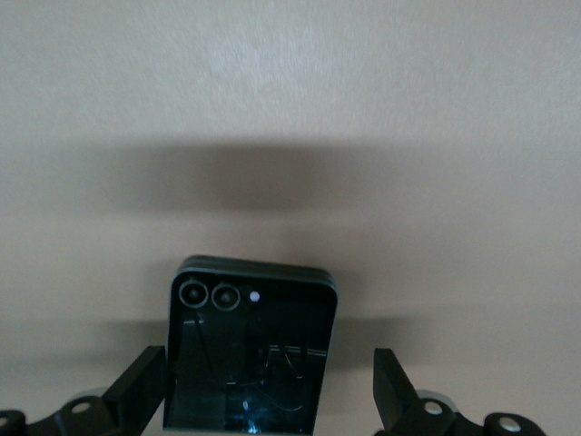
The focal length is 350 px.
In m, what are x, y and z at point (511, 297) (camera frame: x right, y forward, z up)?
(0.110, 0.176, -0.038)

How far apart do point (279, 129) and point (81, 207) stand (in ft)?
0.293

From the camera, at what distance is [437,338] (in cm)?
17.9

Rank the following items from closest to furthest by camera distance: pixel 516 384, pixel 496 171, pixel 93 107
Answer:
pixel 93 107, pixel 496 171, pixel 516 384

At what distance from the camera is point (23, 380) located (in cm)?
16.6

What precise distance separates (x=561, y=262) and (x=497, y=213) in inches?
1.80

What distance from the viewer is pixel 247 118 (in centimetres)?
14.3

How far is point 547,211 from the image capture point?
16.4cm

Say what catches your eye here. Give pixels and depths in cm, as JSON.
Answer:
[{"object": "squarish black folded phone", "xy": [250, 354], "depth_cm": 15.1}]

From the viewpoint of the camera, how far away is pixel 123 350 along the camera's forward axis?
16.6cm

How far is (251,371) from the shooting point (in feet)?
0.502

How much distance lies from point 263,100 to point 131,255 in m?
0.088

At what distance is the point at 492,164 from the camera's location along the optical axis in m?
0.156

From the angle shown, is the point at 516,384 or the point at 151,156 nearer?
the point at 151,156

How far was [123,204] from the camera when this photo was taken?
0.485 feet

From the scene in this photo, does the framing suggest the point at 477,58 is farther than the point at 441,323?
No

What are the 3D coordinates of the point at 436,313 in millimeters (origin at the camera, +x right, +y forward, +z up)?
(71, 175, -46)

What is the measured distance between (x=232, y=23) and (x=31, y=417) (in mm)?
205
